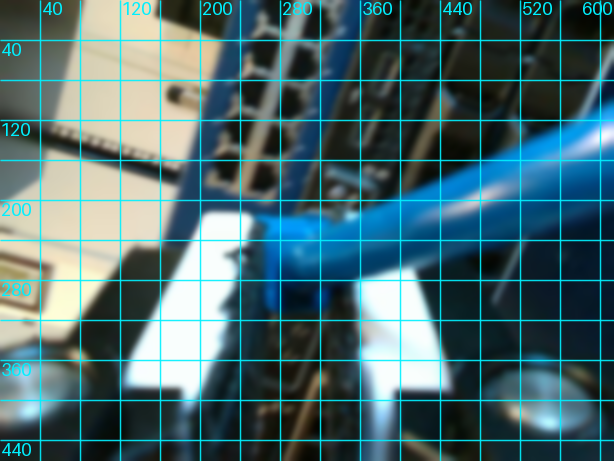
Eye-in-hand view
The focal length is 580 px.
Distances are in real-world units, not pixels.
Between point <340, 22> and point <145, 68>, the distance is 302 cm.
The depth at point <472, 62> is 22 cm.
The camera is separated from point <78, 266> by 299 cm.
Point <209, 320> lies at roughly 7 cm from the camera.
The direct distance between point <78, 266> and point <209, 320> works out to 315 cm.
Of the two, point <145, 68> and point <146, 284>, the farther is point <145, 68>.
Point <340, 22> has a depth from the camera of 22 cm.
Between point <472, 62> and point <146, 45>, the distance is 305 cm.
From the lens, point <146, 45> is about 300 cm away.
